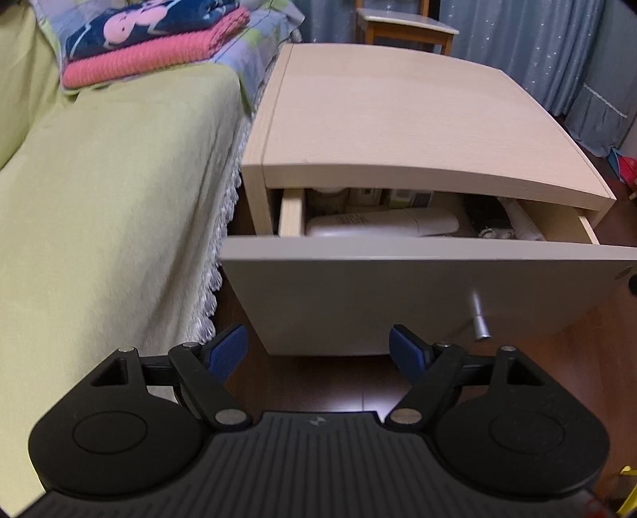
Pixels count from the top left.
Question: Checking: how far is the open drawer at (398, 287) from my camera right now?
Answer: 18.6 centimeters.

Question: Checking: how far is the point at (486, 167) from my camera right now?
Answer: 20.4 centimeters.

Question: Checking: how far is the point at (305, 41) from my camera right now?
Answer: 120.0 centimeters.

